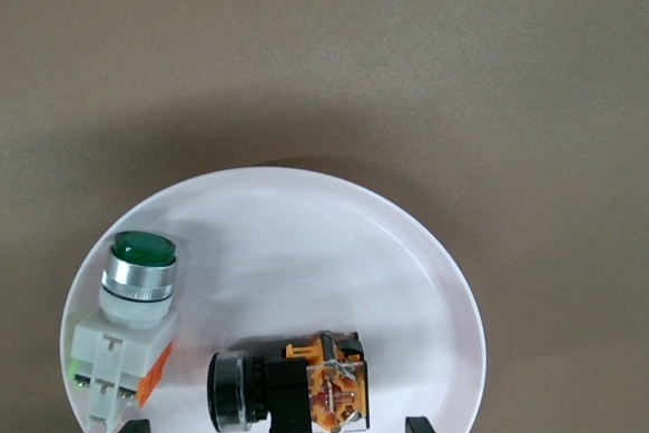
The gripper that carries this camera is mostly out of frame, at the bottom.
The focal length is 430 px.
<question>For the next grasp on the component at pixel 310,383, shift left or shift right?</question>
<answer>Right</answer>
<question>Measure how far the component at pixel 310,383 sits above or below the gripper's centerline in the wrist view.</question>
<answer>Up by 0.9 centimeters</answer>
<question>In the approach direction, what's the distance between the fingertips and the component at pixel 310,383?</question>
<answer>Roughly 2.0 centimeters</answer>
